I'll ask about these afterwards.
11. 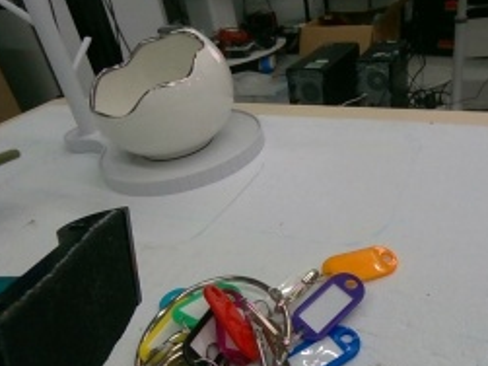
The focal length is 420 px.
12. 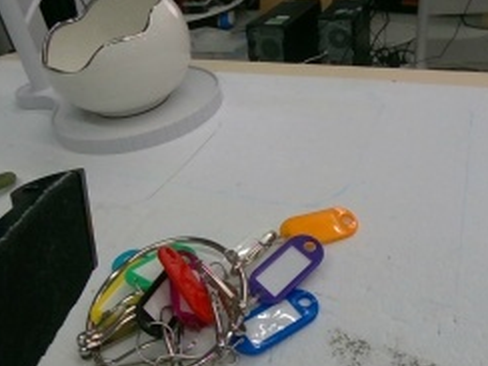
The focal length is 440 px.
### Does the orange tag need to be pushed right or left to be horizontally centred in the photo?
left

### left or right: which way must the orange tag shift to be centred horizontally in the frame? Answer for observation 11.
left

